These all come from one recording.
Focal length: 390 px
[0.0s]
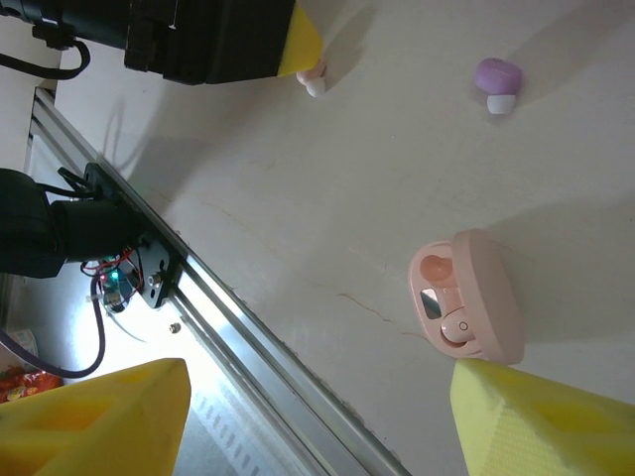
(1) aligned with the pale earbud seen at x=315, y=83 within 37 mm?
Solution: no
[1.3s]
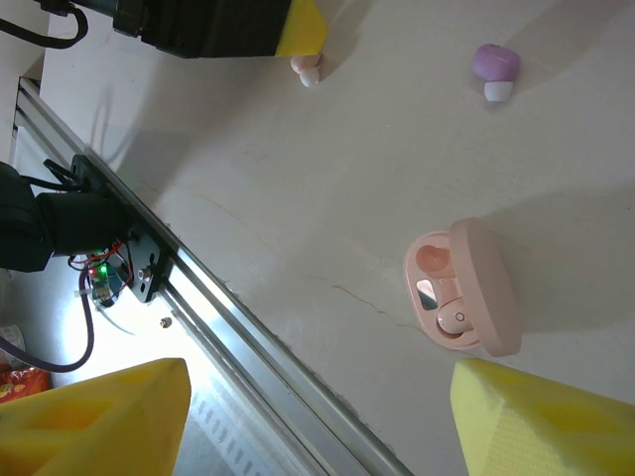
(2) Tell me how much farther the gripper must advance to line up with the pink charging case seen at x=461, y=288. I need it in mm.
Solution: 59 mm
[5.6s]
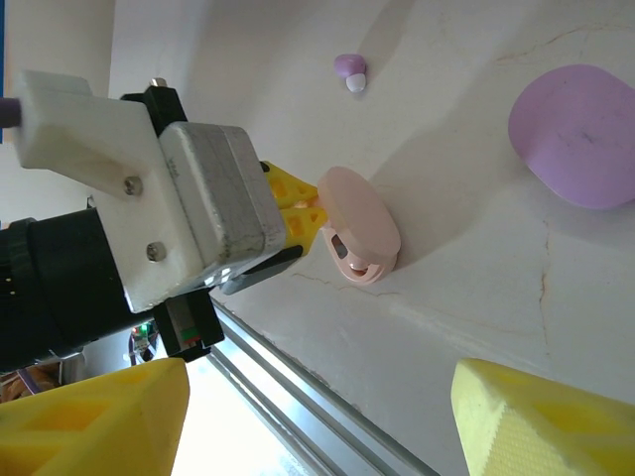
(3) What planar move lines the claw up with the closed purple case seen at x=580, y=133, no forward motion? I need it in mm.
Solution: right 95 mm, then up 43 mm
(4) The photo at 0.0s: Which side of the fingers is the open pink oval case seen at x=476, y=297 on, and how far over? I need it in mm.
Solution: right 61 mm
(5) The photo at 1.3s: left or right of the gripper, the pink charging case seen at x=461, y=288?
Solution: right
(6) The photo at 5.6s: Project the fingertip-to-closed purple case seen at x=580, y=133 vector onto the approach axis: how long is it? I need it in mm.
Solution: 75 mm
